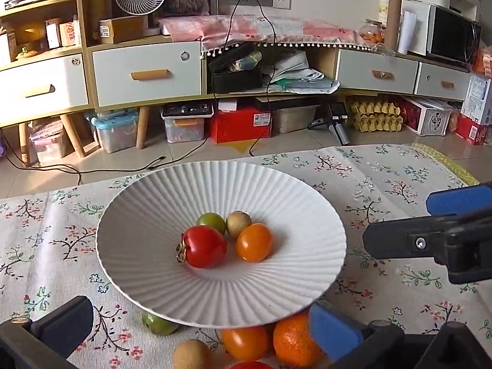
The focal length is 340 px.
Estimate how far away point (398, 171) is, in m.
0.43
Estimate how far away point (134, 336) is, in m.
0.24
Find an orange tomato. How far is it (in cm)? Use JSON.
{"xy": [252, 245], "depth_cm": 28.1}
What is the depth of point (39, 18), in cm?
94.2
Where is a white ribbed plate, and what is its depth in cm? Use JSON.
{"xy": [142, 227], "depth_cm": 30.3}
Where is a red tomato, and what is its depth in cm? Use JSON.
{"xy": [202, 248], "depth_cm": 27.5}
